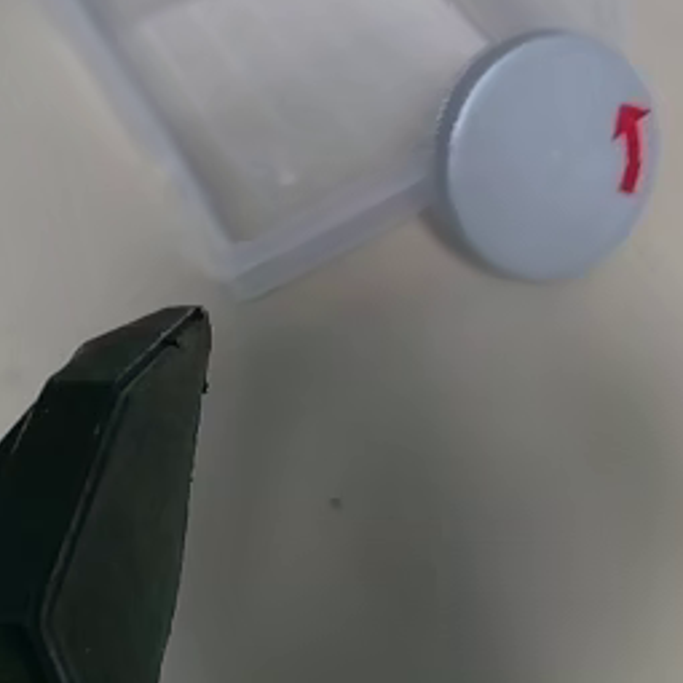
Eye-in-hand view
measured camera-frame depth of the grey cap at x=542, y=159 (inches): 8.3
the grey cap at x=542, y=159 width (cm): 4.5
